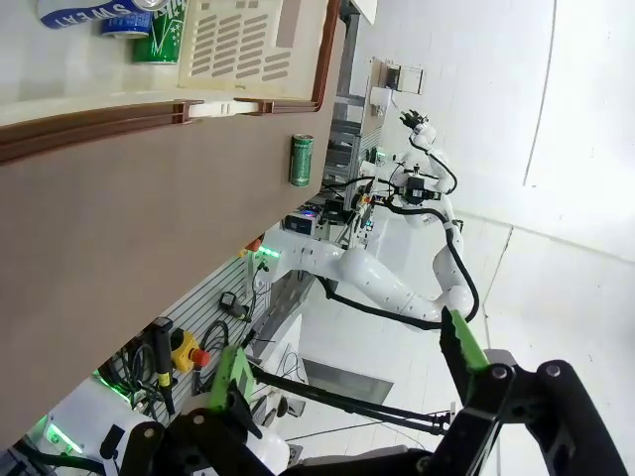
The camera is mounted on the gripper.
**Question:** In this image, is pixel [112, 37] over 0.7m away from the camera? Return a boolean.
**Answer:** False

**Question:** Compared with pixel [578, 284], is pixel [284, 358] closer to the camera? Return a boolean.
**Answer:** True

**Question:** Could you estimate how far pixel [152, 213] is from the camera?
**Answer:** ~0.46m.

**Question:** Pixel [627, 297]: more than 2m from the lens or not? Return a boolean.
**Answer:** True

